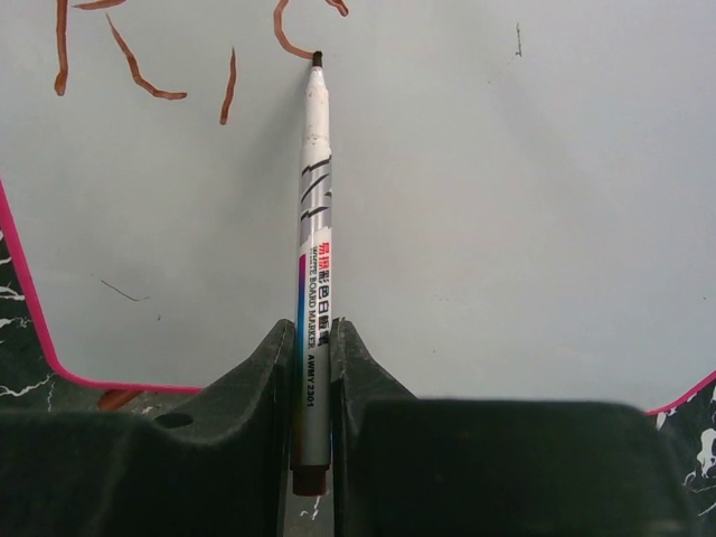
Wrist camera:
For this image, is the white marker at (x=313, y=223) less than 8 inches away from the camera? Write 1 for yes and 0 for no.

1

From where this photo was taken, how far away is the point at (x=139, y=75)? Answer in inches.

about 6.3 inches

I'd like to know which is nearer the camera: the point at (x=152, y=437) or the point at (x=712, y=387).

the point at (x=152, y=437)

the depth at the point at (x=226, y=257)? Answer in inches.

about 8.6 inches

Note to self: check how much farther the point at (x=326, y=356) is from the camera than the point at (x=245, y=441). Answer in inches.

about 2.6 inches

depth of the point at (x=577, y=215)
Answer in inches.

about 8.7 inches

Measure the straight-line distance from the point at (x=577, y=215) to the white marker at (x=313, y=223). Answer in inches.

about 5.5 inches

